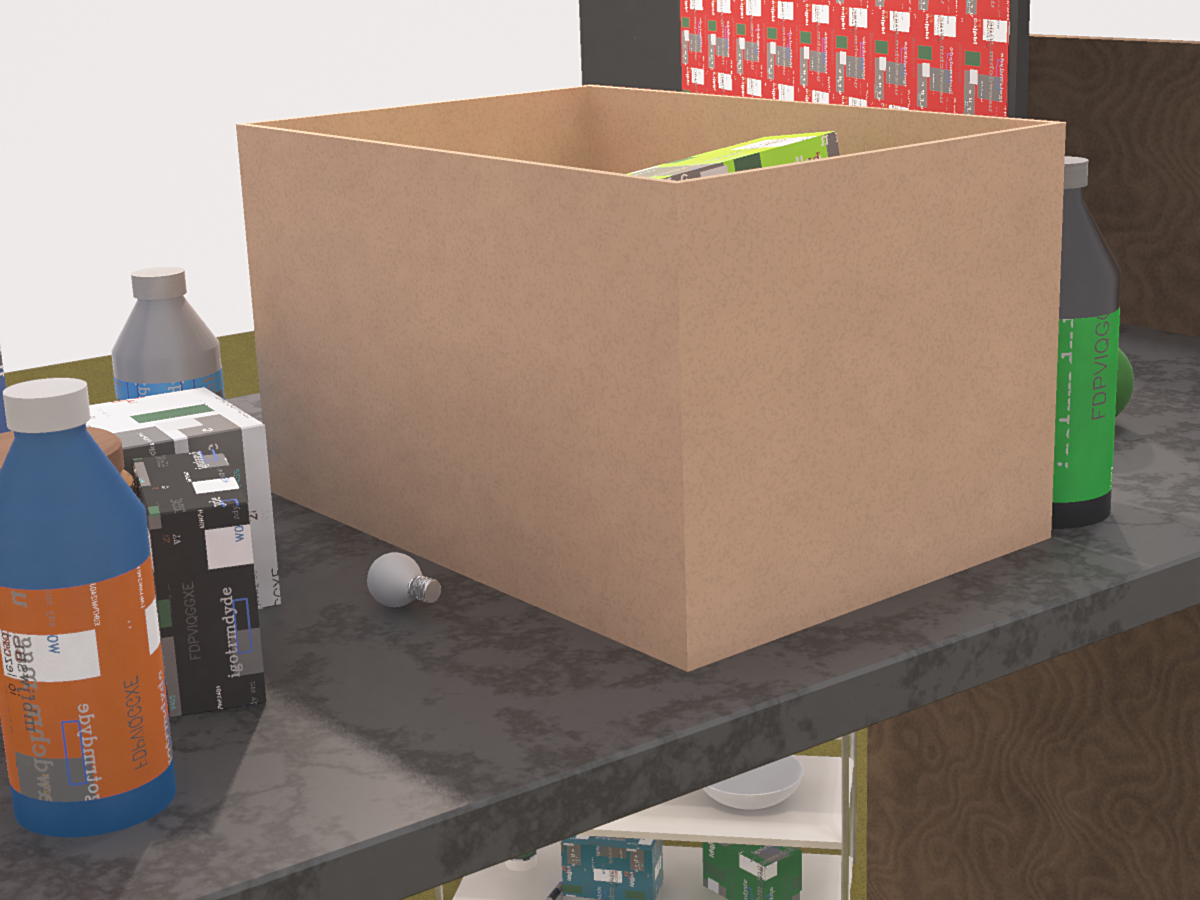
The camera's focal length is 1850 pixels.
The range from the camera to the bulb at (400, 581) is 91 centimetres.
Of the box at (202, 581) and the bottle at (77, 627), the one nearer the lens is the bottle.
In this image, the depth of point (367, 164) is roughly 95 centimetres.
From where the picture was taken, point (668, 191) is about 77 centimetres away.
